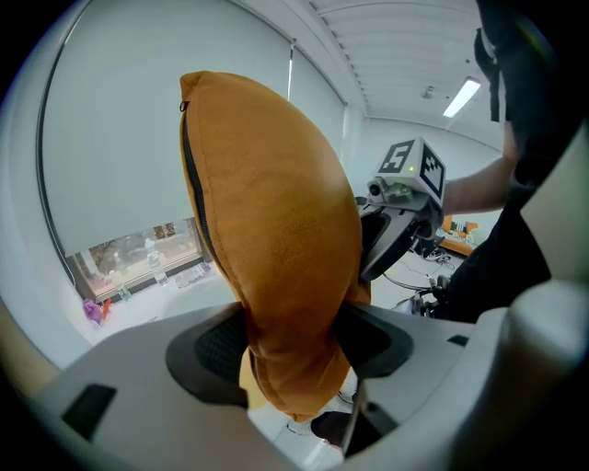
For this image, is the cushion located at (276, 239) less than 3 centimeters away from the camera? No
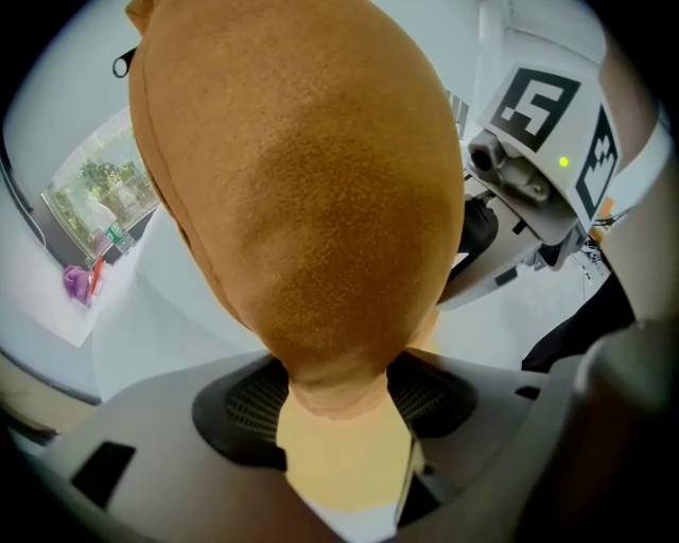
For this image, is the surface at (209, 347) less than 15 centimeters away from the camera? No
